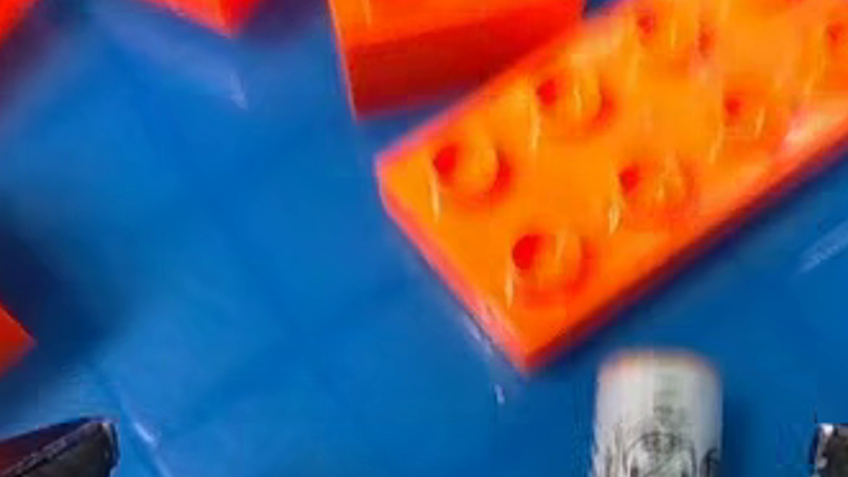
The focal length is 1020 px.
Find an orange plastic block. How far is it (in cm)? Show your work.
Location: (652, 126)
Edge pixels: (582, 24), (723, 228)
Apparent size = √((723 - 582)² + (228 - 24)²) = 248 px
Actual size ≈ 3.1 cm
Distance from the camera = focal length · actual size / apparent size = 1020 · 3.1 / 248 = 12.8 cm
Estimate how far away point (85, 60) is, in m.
0.143
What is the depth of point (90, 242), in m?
0.134
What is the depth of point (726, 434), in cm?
11.8
